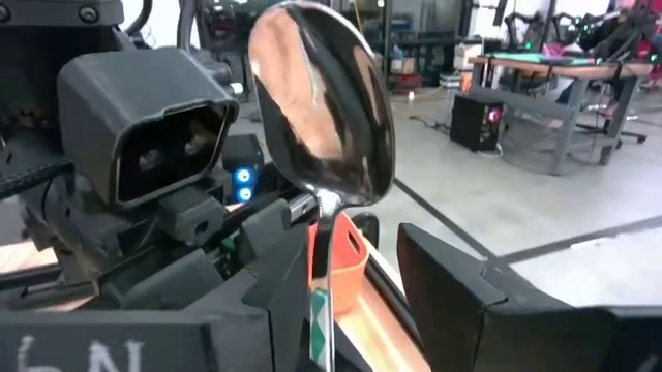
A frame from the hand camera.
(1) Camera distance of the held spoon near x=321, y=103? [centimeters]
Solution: 13.4 cm.
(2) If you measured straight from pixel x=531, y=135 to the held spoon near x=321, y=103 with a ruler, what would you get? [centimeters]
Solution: 406.4 cm.
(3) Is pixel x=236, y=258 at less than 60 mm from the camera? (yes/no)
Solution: No.
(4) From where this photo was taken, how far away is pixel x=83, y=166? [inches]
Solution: 4.7 in.
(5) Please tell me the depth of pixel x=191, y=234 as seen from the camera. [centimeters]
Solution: 13.8 cm.
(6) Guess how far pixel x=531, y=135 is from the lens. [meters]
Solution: 3.550 m.
